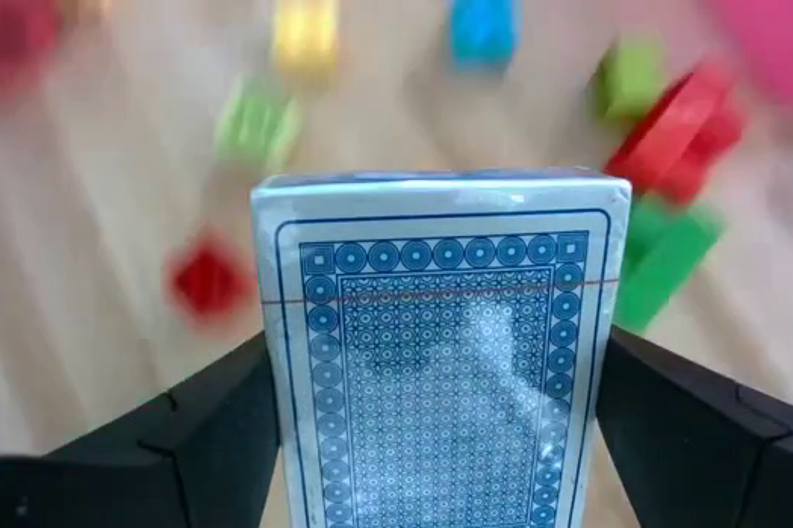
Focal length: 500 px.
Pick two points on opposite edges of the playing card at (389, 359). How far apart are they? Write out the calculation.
Physical span ≈ 6.3 cm
Endpoints: (272, 361), (600, 356)
Span in the image = sqrt((600 - 272)^2 + (361 - 356)^2) = 328 px
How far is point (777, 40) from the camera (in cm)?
26.2
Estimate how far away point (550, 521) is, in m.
0.11
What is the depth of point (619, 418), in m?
0.09
